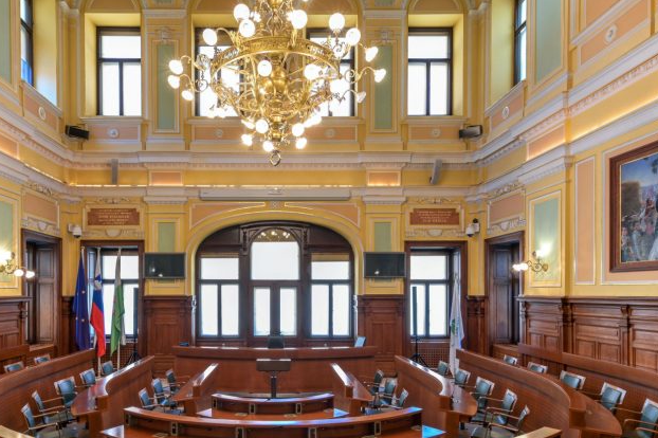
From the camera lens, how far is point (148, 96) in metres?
11.6

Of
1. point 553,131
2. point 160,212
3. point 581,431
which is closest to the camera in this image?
point 581,431

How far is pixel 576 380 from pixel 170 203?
28.2ft

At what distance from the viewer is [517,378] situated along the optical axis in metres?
7.58

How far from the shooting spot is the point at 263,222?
40.8ft

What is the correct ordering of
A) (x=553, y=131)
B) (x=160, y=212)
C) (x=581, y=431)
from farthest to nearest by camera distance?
(x=160, y=212) → (x=553, y=131) → (x=581, y=431)

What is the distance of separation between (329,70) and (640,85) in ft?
13.4

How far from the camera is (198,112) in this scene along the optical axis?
12.1 m

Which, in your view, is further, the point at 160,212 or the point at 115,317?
the point at 160,212

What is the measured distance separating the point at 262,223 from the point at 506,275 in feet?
18.6

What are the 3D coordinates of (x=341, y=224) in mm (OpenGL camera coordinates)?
(234, -153, -12147)

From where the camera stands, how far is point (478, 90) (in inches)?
491

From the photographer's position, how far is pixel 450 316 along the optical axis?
12324mm

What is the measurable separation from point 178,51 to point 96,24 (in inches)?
88.0

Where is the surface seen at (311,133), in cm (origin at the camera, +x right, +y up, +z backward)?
(-45, 192, -1206)

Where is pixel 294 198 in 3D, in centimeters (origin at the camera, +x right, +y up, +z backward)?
(-83, 46, -1200)

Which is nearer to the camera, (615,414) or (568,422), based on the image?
(568,422)

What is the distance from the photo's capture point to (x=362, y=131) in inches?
484

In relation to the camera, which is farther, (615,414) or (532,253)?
(532,253)

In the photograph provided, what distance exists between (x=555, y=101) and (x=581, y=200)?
67.8 inches

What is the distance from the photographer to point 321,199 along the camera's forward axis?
12.1 meters

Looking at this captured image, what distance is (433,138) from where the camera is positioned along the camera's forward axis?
40.8 ft

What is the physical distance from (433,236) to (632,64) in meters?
5.82
